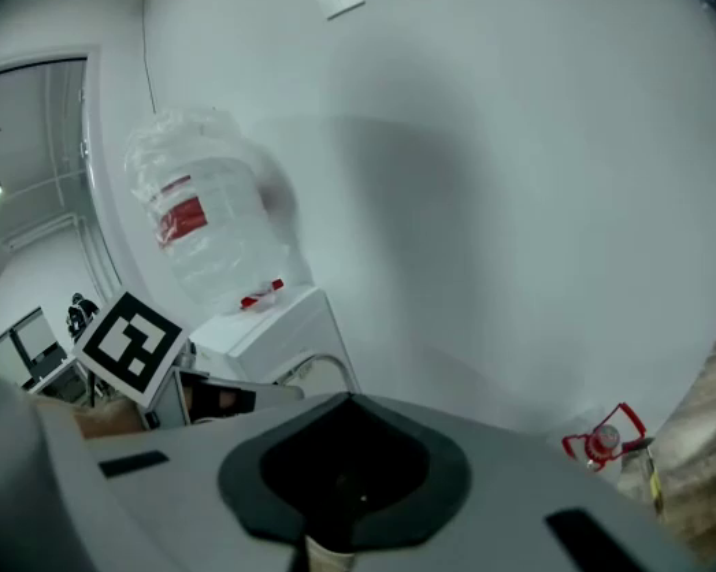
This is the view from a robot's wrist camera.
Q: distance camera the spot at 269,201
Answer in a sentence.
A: The spot at 269,201 is at a depth of 46.7 centimetres.
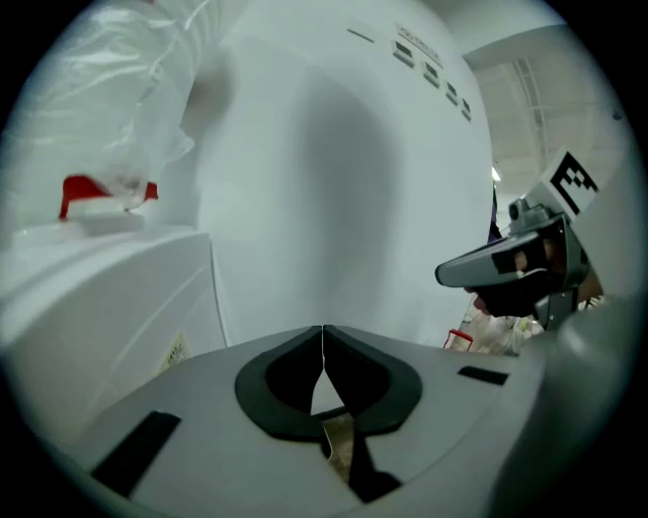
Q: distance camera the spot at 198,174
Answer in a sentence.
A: The spot at 198,174 is at a depth of 17.8 centimetres.
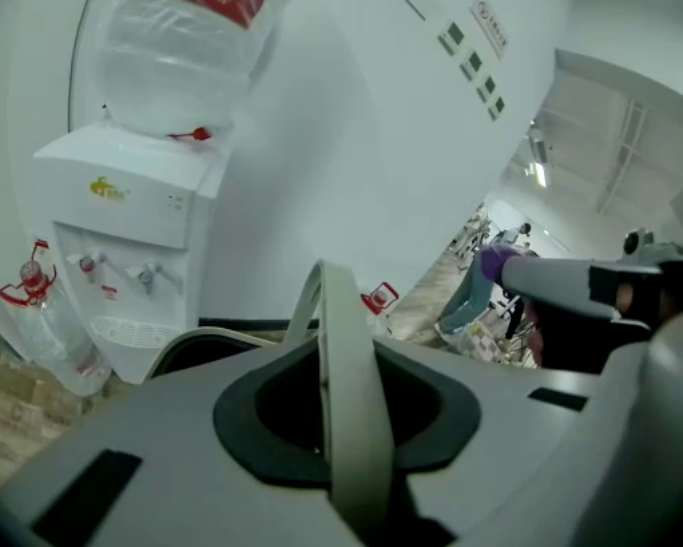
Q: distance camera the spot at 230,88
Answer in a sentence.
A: The spot at 230,88 is at a depth of 19.9 centimetres.
